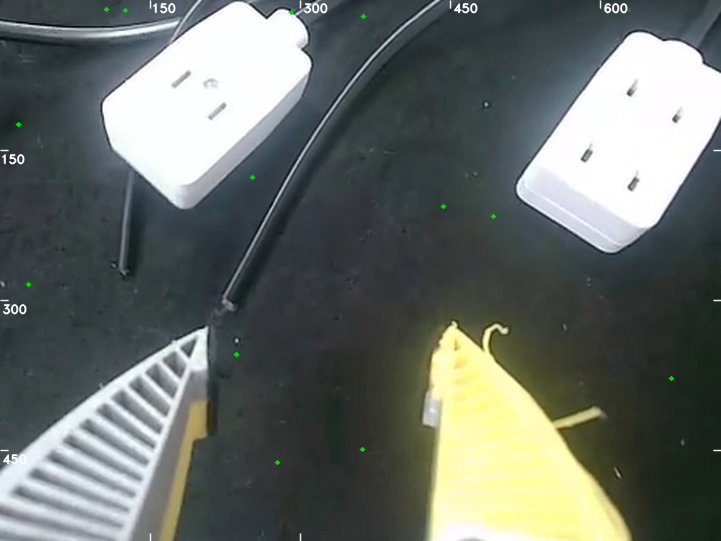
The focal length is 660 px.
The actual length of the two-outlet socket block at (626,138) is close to 53 millimeters.
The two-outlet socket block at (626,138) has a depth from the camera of 150 millimeters.
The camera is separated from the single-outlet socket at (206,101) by 162 millimeters.
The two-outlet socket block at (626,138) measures 29 millimeters across.
